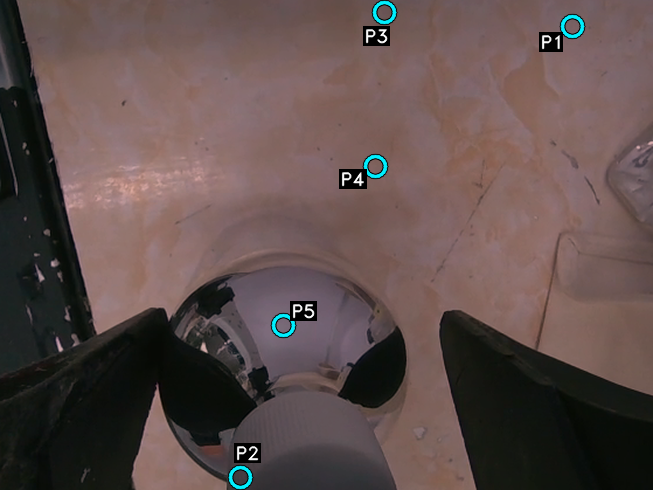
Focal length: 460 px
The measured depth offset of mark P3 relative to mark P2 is 14.6 cm.
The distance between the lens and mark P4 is 23.9 cm.
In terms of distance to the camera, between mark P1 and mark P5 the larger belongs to mark P1.
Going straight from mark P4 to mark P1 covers 12.8 cm.
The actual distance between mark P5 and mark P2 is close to 4.4 cm.
